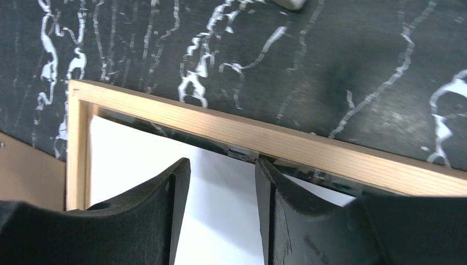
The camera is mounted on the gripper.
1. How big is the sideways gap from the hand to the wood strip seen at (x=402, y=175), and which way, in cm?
About 9.5 centimetres to the right, I think.
